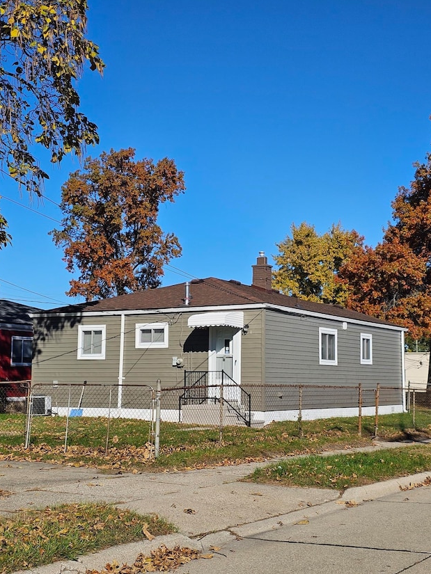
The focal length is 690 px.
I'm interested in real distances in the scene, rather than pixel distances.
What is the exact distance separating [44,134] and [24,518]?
27.3 ft

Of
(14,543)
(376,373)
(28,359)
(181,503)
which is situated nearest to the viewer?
(14,543)

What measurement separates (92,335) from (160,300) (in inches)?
110

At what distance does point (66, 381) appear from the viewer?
82.1 feet

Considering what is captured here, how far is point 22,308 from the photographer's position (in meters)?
36.7

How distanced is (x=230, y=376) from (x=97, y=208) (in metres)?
21.5

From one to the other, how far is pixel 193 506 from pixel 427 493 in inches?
166

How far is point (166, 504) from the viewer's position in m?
9.14

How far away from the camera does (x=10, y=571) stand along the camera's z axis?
5872 millimetres

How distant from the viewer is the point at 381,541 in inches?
299

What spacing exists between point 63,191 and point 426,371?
35188mm

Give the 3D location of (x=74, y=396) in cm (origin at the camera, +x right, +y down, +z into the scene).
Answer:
(-509, 398, 2486)

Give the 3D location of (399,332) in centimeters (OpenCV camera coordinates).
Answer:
(812, 200, 3032)

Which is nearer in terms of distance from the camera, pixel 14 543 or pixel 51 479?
pixel 14 543

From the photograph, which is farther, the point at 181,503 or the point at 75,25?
the point at 75,25

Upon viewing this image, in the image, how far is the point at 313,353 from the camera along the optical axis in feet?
79.4

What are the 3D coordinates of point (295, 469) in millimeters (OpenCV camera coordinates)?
(1359, 3109, 11655)

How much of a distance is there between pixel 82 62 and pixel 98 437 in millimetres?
8530

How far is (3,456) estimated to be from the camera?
14010 millimetres

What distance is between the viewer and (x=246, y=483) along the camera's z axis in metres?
11.0

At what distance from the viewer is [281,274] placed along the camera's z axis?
53247 mm

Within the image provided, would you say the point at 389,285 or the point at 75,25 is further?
the point at 389,285

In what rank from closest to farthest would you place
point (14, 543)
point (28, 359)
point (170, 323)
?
point (14, 543), point (170, 323), point (28, 359)
